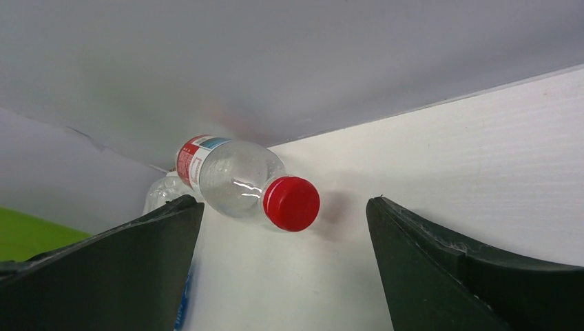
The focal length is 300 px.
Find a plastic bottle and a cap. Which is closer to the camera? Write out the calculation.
Plastic bottle: at (232, 170), depth ≈ 22.2 cm
Cap: at (290, 196), depth ≈ 17.0 cm
Comparison: 17.0 < 22.2
Answer: cap
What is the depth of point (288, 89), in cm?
22.8
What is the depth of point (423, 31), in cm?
14.5
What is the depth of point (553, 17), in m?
0.120
